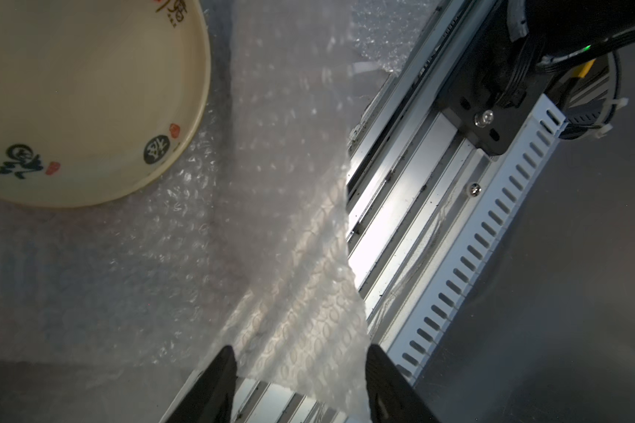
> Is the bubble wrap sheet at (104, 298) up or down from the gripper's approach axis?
It's down in the gripper's frame.
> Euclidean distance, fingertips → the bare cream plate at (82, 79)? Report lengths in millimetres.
180 millimetres, roughly.
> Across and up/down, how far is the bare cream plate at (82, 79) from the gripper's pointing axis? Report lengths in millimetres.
Go 123 millimetres to the left and 90 millimetres up.
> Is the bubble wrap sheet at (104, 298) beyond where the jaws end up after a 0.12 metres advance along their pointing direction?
nope
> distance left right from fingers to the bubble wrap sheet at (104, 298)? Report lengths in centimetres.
Something like 12.1 centimetres to the left.
